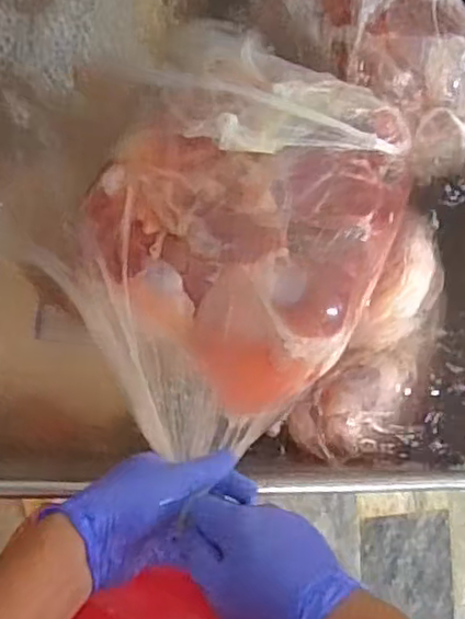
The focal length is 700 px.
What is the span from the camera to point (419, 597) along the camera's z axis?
143.6cm

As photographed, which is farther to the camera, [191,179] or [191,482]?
[191,179]

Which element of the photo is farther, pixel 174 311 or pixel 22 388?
pixel 22 388

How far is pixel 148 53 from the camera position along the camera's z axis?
711mm

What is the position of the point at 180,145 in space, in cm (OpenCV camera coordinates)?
(-5.1, -16.0, 68.1)

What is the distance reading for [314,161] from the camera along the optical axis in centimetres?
67.8

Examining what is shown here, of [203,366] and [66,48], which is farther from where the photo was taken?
[66,48]

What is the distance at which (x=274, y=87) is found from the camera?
691 millimetres

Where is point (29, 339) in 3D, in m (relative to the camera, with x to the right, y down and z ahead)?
(-0.211, 0.031, 0.731)

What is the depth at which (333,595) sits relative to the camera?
42.6 cm

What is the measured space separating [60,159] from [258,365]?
0.295m

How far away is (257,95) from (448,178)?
9.82 inches

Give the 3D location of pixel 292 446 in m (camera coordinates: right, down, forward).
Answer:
(0.064, 0.148, 0.764)

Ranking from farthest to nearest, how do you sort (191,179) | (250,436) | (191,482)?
1. (191,179)
2. (250,436)
3. (191,482)

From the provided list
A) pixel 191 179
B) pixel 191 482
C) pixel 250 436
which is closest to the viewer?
pixel 191 482

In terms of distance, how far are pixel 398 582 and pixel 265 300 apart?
101.6 cm

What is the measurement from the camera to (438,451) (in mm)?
770

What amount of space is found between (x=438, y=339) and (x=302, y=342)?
0.224 meters

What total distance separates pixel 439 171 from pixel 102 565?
553 mm

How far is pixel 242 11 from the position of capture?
744 mm

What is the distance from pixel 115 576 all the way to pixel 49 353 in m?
0.317

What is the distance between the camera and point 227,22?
0.736m

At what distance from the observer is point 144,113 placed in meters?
0.713
